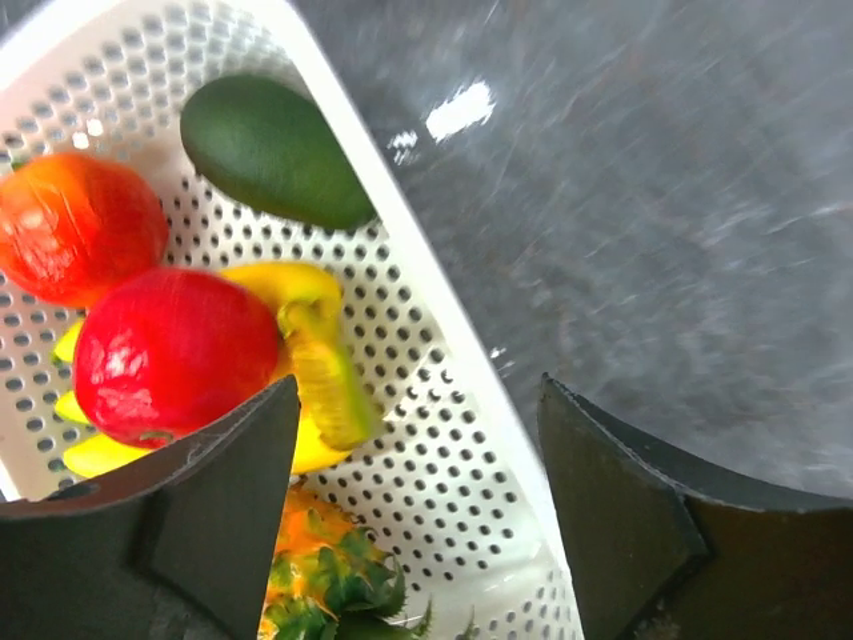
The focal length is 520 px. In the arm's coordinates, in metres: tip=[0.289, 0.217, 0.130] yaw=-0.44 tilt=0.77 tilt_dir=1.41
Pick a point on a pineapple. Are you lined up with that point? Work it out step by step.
Pineapple: at (333, 587)
Spot straight below the gripper: (480, 330)
Offset right in the picture: about -0.049 m
Offset up in the picture: about -0.098 m
Picture right, in the arm's axes = (cos(yaw), sin(yaw)) = (cos(-0.44), sin(-0.44)) = (0.905, -0.426)
Picture up, in the arm's axes = (-sin(yaw), cos(yaw)) = (0.426, 0.905)
Move = offset right * picture right + offset up * picture up = -0.049 * (0.905, -0.426) + (-0.098) * (0.426, 0.905) = (-0.086, -0.068) m
New position = tip + move = (0.289, 0.217) + (-0.086, -0.068) = (0.203, 0.149) m
Distance to move = sqrt((-0.086)^2 + (-0.068)^2) = 0.110 m
Lined up (within 0.02 m)? 0.110 >= 0.02, so no
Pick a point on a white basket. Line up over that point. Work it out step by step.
White basket: at (451, 487)
Spot straight below the gripper: (480, 330)
Offset right in the picture: about -0.015 m
Offset up in the picture: about -0.086 m
Picture right, in the arm's axes = (cos(yaw), sin(yaw)) = (cos(-0.44), sin(-0.44)) = (0.905, -0.426)
Picture up, in the arm's axes = (-sin(yaw), cos(yaw)) = (0.426, 0.905)
Move = offset right * picture right + offset up * picture up = -0.015 * (0.905, -0.426) + (-0.086) * (0.426, 0.905) = (-0.050, -0.071) m
New position = tip + move = (0.289, 0.217) + (-0.050, -0.071) = (0.239, 0.146) m
Distance to move = sqrt((-0.050)^2 + (-0.071)^2) = 0.087 m
Lined up already (within 0.02 m)? 0.087 >= 0.02, so no
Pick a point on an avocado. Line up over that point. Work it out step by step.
Avocado: at (256, 139)
Spot straight below the gripper: (480, 330)
Offset right in the picture: about -0.087 m
Offset up in the picture: about 0.087 m
Picture right, in the arm's axes = (cos(yaw), sin(yaw)) = (cos(-0.44), sin(-0.44)) = (0.905, -0.426)
Picture up, in the arm's axes = (-sin(yaw), cos(yaw)) = (0.426, 0.905)
Move = offset right * picture right + offset up * picture up = -0.087 * (0.905, -0.426) + 0.087 * (0.426, 0.905) = (-0.042, 0.116) m
New position = tip + move = (0.289, 0.217) + (-0.042, 0.116) = (0.247, 0.333) m
Distance to move = sqrt((-0.042)^2 + 0.116^2) = 0.123 m
Lined up already (within 0.02 m)? 0.123 >= 0.02, so no
